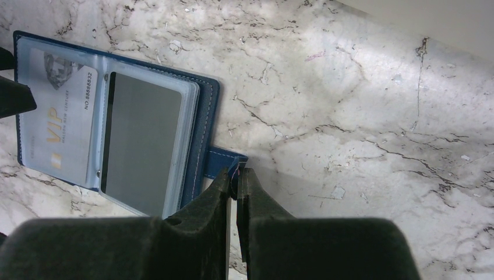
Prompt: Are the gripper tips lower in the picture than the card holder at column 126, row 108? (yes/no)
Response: yes

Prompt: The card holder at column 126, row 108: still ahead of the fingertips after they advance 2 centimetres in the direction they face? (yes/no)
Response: yes

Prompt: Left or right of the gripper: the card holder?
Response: left

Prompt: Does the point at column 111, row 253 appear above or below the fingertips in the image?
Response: below

